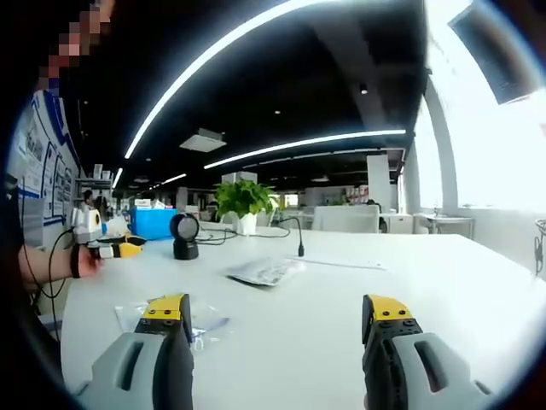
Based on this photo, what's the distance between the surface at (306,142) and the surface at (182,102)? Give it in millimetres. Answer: 2886 mm
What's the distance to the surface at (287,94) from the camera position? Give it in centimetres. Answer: 258.2 cm
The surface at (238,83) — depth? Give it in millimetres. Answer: 2242 mm
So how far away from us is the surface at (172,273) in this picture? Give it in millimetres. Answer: 347 mm
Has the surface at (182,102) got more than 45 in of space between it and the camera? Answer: yes
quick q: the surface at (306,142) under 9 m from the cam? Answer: yes
